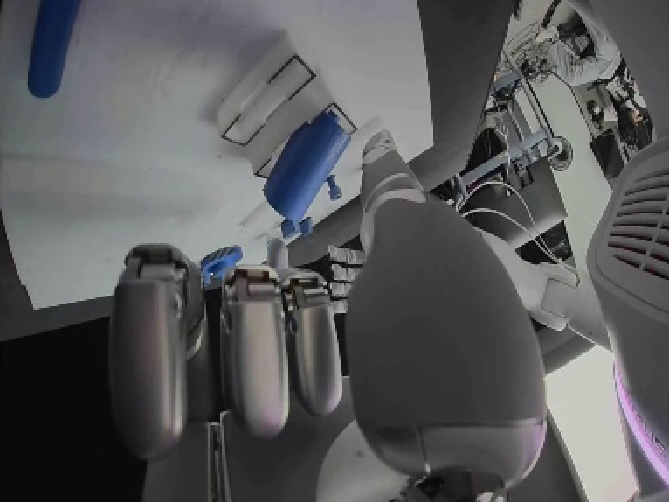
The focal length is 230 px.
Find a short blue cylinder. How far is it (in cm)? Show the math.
Position in the image: (311, 149)
Edges: (282, 150), (326, 176)
Apparent span = √((326 - 282)² + (176 - 150)²) = 51 px
Actual span ≈ 3.0 cm
Depth = focal length · actual span / apparent span = 230 · 3.0 / 51 = 13.5 cm
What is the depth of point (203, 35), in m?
0.072
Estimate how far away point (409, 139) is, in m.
0.268
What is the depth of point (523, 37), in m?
1.384
